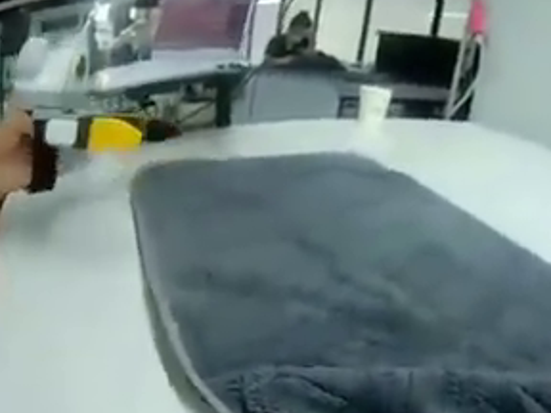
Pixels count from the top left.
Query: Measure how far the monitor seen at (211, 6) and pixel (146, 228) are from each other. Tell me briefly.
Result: approx 51.1 cm
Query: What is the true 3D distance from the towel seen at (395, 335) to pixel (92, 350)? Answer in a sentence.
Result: They're about 18.9 cm apart.
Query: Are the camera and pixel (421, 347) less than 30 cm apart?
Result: yes
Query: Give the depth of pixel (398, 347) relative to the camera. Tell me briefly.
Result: Looks like 21.7 cm.
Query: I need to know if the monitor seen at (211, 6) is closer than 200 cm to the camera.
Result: yes
